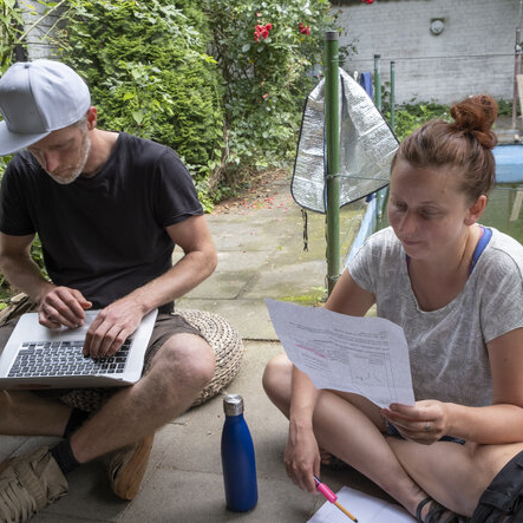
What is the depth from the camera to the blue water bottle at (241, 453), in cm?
171.4
